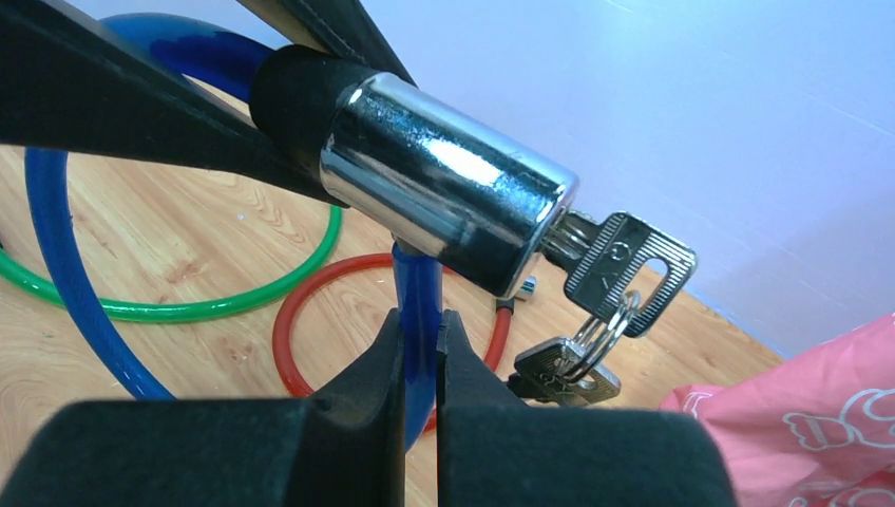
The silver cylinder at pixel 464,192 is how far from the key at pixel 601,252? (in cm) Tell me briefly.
approx 2.3 centimetres
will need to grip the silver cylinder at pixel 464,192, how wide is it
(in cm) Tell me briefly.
About 2.2 centimetres, judging by the image.
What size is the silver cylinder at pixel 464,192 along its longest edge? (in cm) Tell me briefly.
Approximately 3.7 centimetres.
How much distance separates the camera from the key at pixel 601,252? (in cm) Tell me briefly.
7.0 centimetres or so.
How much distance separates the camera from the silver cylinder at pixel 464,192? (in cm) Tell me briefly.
Depth: 6.5 centimetres.
